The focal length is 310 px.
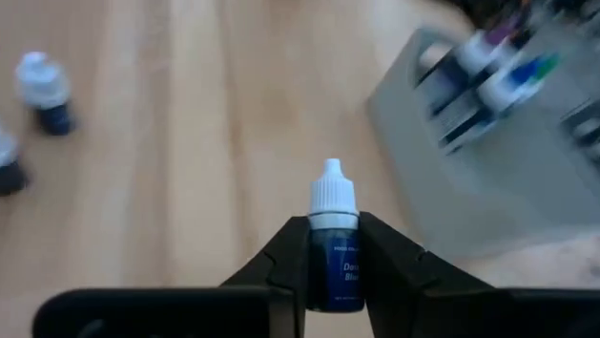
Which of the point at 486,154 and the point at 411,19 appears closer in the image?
the point at 486,154

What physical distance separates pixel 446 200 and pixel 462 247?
0.117 feet

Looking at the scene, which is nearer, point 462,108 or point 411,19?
point 462,108

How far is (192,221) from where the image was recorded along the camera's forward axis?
180mm

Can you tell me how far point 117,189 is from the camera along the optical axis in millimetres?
171

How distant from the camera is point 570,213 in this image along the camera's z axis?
25.5cm

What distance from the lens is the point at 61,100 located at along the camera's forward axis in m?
0.157

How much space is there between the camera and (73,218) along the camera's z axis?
155 mm

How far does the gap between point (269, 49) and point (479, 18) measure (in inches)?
20.91

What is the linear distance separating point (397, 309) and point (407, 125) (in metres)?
0.220

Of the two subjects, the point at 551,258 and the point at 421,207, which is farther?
the point at 551,258

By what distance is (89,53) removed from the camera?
0.206 m

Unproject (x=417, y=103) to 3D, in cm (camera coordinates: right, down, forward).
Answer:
(9.8, -5.4, 25.6)

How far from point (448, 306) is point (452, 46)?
287mm

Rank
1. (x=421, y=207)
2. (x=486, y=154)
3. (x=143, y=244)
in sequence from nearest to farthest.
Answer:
(x=143, y=244) → (x=421, y=207) → (x=486, y=154)

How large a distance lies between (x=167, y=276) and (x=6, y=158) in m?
0.089

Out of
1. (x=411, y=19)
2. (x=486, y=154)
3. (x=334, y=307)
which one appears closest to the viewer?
(x=334, y=307)

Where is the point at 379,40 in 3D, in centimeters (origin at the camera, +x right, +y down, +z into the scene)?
(10.5, -16.9, 40.6)

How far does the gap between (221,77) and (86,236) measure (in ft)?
0.492

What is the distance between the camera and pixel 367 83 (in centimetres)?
34.1

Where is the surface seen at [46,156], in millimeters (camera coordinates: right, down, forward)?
(-136, -7, 164)

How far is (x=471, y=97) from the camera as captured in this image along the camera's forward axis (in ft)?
0.823

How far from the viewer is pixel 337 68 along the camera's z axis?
32.9 centimetres
